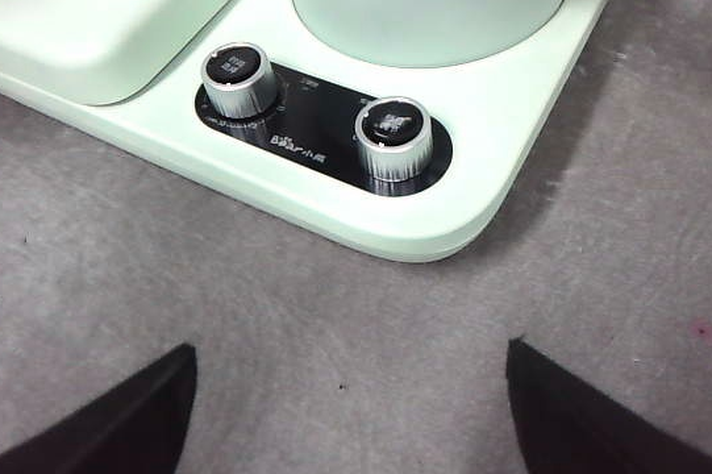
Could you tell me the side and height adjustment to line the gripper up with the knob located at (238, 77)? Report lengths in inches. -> Left 2.1 inches; up 1.3 inches.
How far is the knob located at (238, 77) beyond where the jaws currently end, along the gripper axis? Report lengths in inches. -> 7.2 inches.
